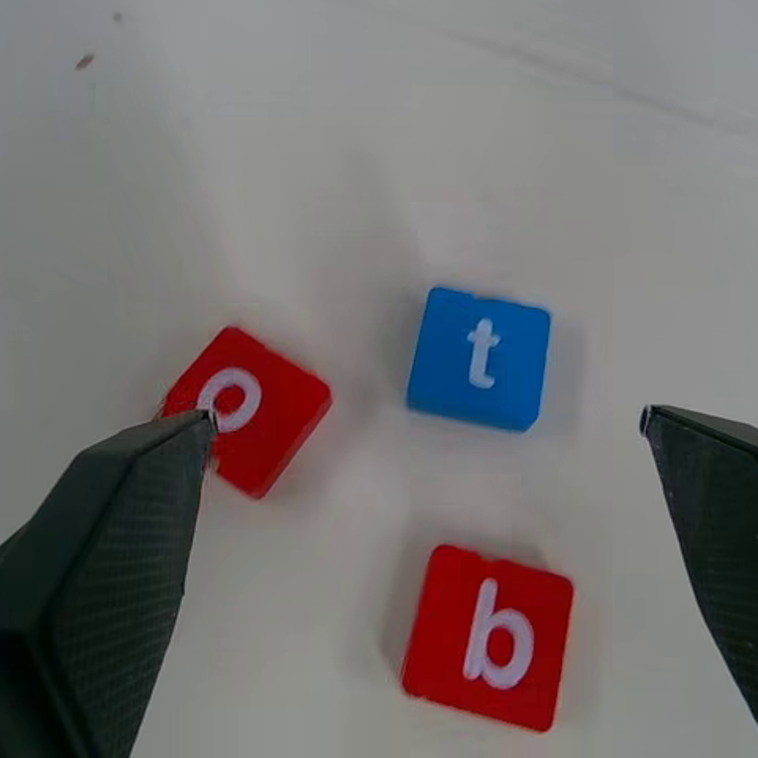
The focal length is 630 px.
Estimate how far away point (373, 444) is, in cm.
15.7
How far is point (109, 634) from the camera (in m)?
0.065
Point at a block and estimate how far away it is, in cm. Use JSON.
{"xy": [269, 403], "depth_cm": 14.4}
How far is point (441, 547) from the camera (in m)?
0.138
